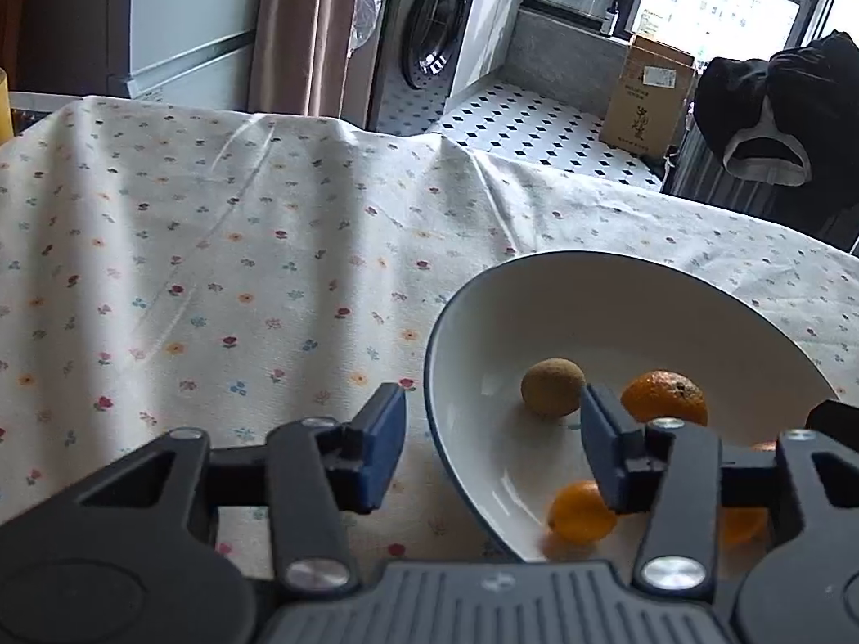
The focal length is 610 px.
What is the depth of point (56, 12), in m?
0.72
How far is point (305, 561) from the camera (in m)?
0.06
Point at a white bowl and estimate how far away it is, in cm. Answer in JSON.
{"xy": [634, 295], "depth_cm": 31.3}
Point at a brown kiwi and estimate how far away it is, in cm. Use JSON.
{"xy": [552, 387], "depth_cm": 25.1}
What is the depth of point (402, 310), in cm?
30.3
